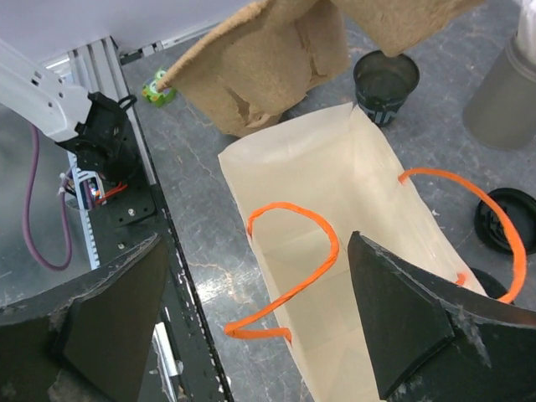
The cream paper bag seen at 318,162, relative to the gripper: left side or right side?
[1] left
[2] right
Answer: 2
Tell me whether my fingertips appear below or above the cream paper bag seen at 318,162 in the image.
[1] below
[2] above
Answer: 1
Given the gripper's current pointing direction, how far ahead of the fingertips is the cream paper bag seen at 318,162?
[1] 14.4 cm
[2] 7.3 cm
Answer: 1
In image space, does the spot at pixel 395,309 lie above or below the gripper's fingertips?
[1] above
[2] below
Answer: 2
